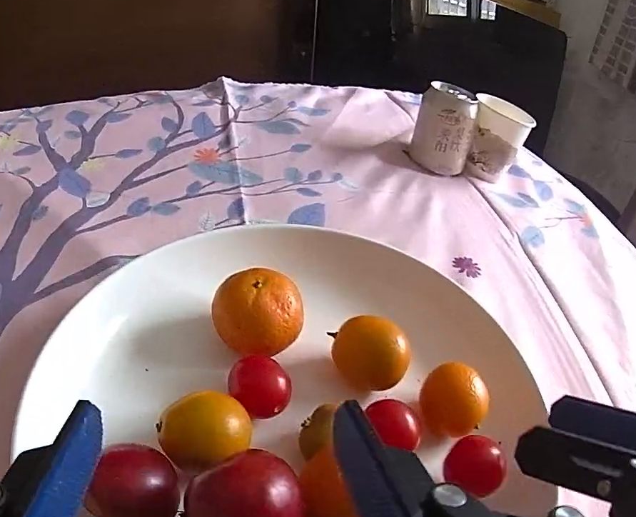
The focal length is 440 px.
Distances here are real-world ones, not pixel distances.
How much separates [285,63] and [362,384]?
107.4 cm

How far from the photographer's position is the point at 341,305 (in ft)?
0.868

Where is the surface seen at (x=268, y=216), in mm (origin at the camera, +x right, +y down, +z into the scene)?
(-39, -33, 348)

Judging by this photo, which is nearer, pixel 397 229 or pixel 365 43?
pixel 397 229

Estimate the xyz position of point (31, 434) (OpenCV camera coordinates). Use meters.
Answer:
(-0.115, 0.072, 0.142)

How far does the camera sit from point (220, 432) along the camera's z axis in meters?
0.158

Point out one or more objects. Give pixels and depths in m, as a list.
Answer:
- white oval plate (95, 371): 0.188 m
- dark red plum (243, 505): 0.116 m

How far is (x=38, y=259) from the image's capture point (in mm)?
258

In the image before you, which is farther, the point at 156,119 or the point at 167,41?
the point at 167,41

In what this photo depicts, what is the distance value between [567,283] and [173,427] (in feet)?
1.164

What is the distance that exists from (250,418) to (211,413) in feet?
0.108

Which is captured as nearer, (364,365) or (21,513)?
(21,513)

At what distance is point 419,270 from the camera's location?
10.53 inches

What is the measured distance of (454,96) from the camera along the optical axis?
0.424m

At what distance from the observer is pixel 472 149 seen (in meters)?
0.473

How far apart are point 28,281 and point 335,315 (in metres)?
0.199

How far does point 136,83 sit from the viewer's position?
981 millimetres

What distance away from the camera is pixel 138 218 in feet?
1.036
